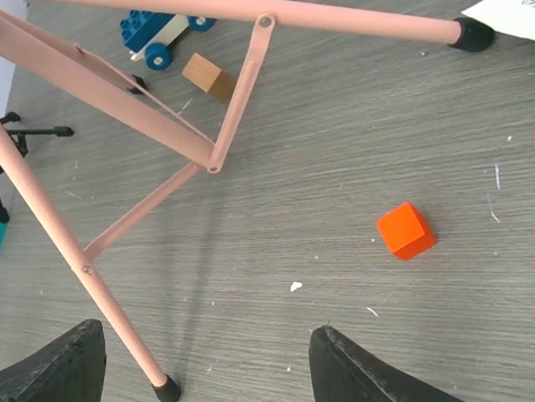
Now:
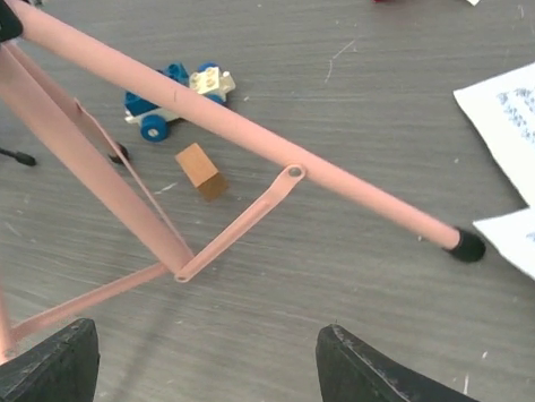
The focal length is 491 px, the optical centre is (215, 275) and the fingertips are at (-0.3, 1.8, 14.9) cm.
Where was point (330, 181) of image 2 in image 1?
[308, 20]
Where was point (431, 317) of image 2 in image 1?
[450, 123]
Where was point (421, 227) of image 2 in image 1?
[418, 33]
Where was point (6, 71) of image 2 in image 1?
out of view
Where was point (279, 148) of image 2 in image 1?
[250, 6]
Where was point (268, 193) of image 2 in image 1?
[250, 52]
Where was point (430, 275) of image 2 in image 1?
[441, 84]
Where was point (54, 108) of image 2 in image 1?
[50, 50]
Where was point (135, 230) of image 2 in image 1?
[161, 140]
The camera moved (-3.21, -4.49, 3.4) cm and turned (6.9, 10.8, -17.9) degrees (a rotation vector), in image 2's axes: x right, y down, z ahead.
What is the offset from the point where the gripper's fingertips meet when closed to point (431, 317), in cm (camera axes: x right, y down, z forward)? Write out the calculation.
In image 1: (450, 123)
Lens distortion: small
Corrected for the turn = (450, 123) rotated by (-6.9, -10.8, 17.9) degrees = (365, 251)
Parallax in x = 365 - 431 = -66 px
Pixels from centre = 365 - 215 = 150 px
Depth = (focal length * move right - pixels from centre * move ahead) / parallax = (491 * (-3.21) - 150 * 3.4) / (-66) = (-1576.11 - 510) / (-66) = -2086.11 / (-66) = 31.6 cm
Right of the camera = (x - centre x) * depth / focal length = (431 - 215) * 31.6 / 491 = 13.9 cm
Down from the camera = (y - centre y) * depth / focal length = (317 - 275) * 31.6 / 491 = 2.7 cm
From the fingertips = (right, down, depth) - fingertips = (13.9, 2.7, 31.6) - (-0.3, 1.8, 14.9) = (14.2, 0.9, 16.7) cm
Is that point where the fingertips would close? no
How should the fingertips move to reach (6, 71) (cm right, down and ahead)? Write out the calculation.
In image 1: out of view, so can't triangulate
Estimated depth ≈ 21.5 cm
Right of the camera ≈ -9.3 cm
Down from the camera ≈ -9.0 cm
From the fingertips = (right, down, depth) - fingertips = (-9.3, -9.0, 21.5) - (-0.3, 1.8, 14.9) = (-9.0, -10.8, 6.6) cm
Is that point where the fingertips would close? no
